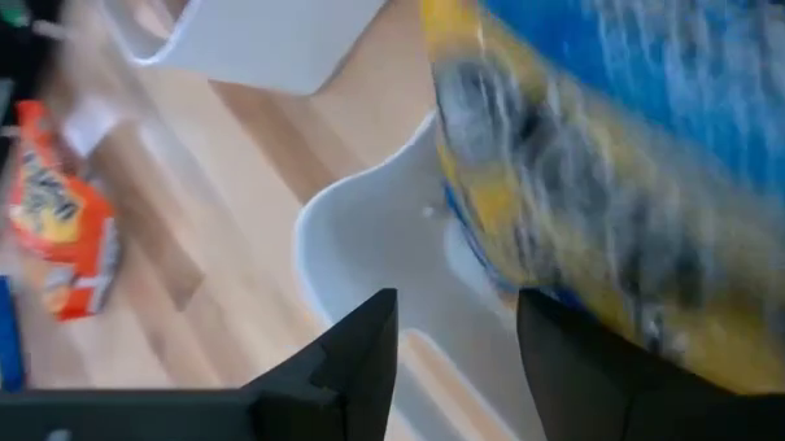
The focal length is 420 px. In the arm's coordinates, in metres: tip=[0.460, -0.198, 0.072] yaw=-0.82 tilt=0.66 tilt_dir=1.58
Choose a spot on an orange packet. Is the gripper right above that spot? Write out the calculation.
Orange packet: at (61, 214)
Spot straight below the gripper: (537, 291)
Offset right in the picture ≈ -0.314 m
Offset up in the picture ≈ 0.046 m
Picture right, in the arm's axes = (cos(yaw), sin(yaw)) = (cos(-0.82), sin(-0.82)) = (0.682, -0.731)
Picture up, in the arm's axes = (-sin(yaw), cos(yaw)) = (0.731, 0.682)
Move = offset right × picture right + offset up × picture up = -0.314 × (0.682, -0.731) + 0.046 × (0.731, 0.682) = (-0.181, 0.261) m
New position = tip + move = (0.460, -0.198) + (-0.181, 0.261) = (0.279, 0.063) m
Distance to move = √((-0.181)² + 0.261²) = 0.318 m
Lined up (within 0.02 m)? 0.318 ≥ 0.02, so no
